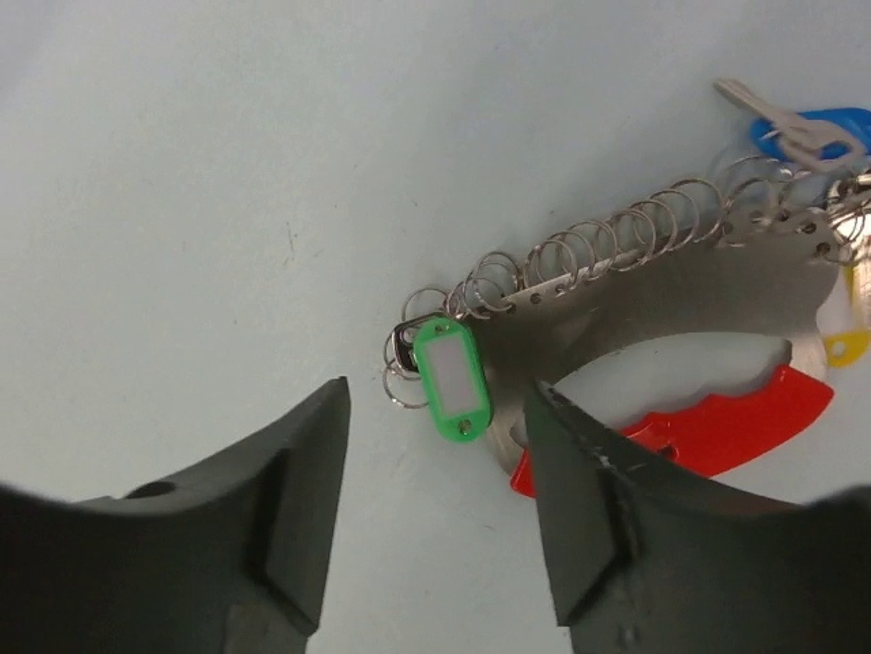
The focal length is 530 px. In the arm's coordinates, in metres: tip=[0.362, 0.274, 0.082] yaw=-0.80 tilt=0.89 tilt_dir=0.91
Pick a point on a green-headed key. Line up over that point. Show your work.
Green-headed key: at (452, 379)
Spot straight below the gripper: (467, 371)
Offset right in the image ≈ -0.006 m
Offset up in the image ≈ -0.004 m
Image right, in the arm's axes = (cos(yaw), sin(yaw)) = (cos(-0.80), sin(-0.80)) = (0.697, -0.717)
Image up, in the arm's axes = (-sin(yaw), cos(yaw)) = (0.717, 0.697)
Move = offset right × image right + offset up × image up = -0.006 × (0.697, -0.717) + (-0.004) × (0.717, 0.697) = (-0.007, 0.002) m
Target = tip + move = (0.362, 0.274) + (-0.007, 0.002) = (0.355, 0.276) m
Length of the move = √((-0.007)² + 0.002²) = 0.007 m
Lined up before the move (within 0.02 m)? 0.007 < 0.02, so yes
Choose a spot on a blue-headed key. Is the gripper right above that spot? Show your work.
Blue-headed key: at (810, 132)
Spot straight below the gripper: (467, 371)
Offset right in the image ≈ 0.125 m
Offset up in the image ≈ 0.085 m
Image right, in the arm's axes = (cos(yaw), sin(yaw)) = (cos(-0.80), sin(-0.80)) = (0.697, -0.717)
Image up, in the arm's axes = (-sin(yaw), cos(yaw)) = (0.717, 0.697)
Move = offset right × image right + offset up × image up = 0.125 × (0.697, -0.717) + 0.085 × (0.717, 0.697) = (0.148, -0.030) m
Target = tip + move = (0.362, 0.274) + (0.148, -0.030) = (0.510, 0.244) m
Length of the move = √(0.148² + (-0.030)²) = 0.151 m
Lined up (within 0.02 m)? 0.151 ≥ 0.02, so no
